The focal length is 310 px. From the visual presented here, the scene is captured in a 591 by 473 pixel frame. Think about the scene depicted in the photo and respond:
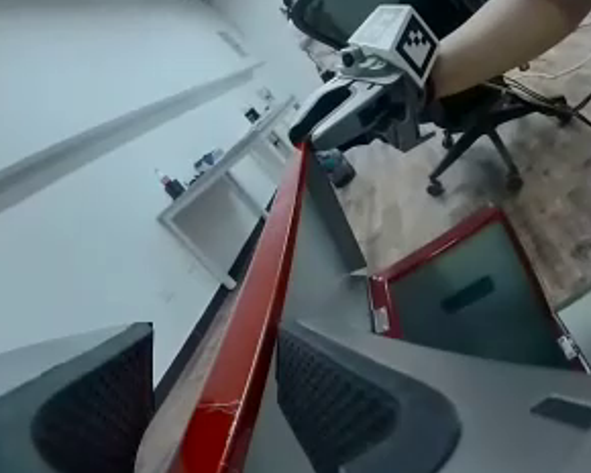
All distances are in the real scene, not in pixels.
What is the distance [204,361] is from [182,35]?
11.497 feet

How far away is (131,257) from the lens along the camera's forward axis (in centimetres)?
168.3

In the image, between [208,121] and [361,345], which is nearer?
[361,345]

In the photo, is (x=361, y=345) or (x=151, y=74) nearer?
(x=361, y=345)

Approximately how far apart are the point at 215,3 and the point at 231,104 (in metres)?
2.505

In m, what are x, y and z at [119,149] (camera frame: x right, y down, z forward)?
(-1.235, -0.593, 1.880)

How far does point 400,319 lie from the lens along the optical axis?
358 millimetres

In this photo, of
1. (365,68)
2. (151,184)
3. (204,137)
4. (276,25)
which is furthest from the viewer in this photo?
(276,25)

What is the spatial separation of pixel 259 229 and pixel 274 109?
1.209m

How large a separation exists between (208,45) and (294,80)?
5.865 feet

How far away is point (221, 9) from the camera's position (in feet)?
13.817

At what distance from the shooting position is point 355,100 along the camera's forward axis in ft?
1.057

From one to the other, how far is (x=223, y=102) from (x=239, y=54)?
140.3 centimetres

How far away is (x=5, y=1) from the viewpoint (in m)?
1.211

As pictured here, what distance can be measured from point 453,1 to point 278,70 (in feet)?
14.818

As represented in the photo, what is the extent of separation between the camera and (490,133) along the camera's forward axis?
1.135 metres

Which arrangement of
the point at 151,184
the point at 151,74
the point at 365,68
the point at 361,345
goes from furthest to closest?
the point at 151,74 > the point at 151,184 > the point at 365,68 > the point at 361,345

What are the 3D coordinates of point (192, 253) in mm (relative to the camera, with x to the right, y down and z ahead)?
(-700, 135, 2075)

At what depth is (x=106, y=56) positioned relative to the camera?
1.912 meters

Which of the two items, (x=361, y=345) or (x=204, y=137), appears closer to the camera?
(x=361, y=345)

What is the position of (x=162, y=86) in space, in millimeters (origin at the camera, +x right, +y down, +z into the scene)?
(-1140, -1315, 2319)

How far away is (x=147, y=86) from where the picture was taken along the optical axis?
7.126 ft

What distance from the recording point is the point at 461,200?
1.232 metres
